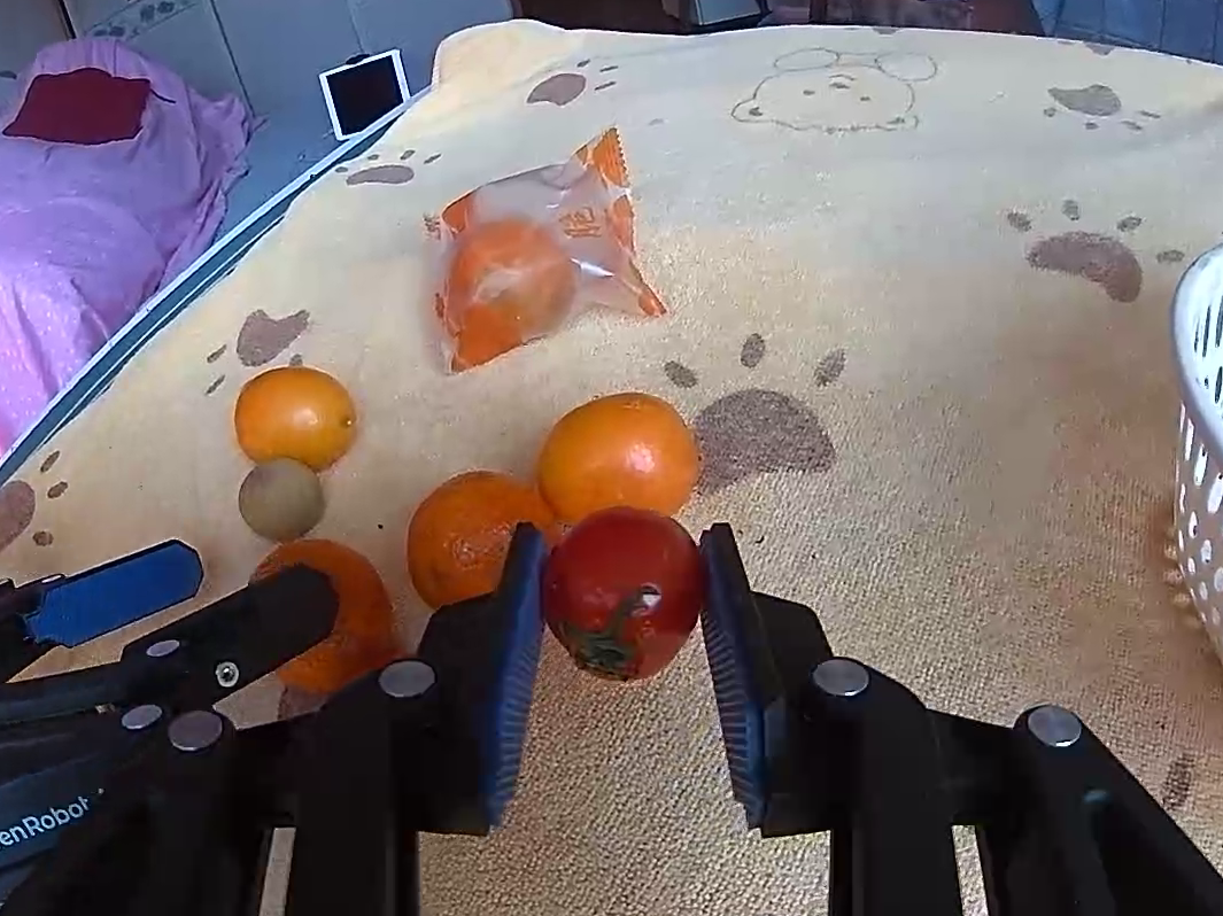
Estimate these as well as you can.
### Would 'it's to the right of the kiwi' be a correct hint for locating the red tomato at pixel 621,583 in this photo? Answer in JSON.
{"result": "yes"}

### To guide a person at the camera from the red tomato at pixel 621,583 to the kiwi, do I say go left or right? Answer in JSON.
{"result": "left"}

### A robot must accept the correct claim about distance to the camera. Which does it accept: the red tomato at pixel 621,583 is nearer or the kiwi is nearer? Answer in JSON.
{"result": "the red tomato is nearer"}

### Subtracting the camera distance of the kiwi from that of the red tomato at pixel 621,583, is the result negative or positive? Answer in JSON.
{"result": "negative"}

